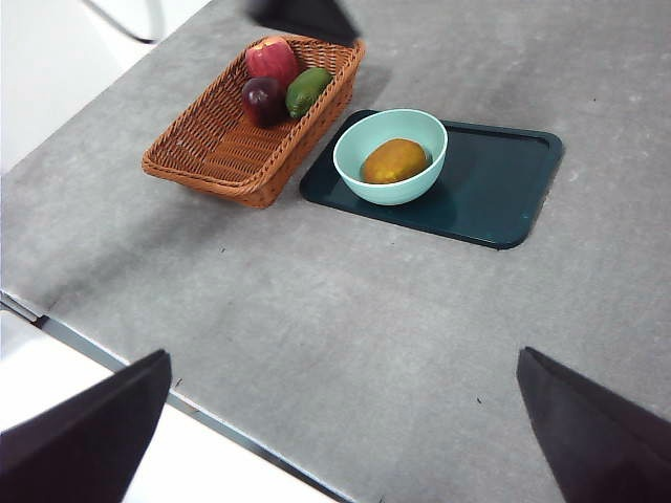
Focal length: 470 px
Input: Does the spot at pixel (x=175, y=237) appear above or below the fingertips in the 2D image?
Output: above
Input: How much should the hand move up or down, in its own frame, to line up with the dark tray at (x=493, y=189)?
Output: down 0.048 meters
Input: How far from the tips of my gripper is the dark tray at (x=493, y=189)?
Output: 0.414 meters
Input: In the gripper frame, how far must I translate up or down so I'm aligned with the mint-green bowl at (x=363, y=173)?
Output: down 0.037 meters
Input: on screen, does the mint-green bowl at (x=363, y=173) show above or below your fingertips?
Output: above
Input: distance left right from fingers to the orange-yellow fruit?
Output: right 0.053 meters
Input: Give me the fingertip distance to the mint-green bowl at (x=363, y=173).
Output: 0.414 meters
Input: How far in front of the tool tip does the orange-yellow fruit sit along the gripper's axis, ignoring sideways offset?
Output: 0.390 meters
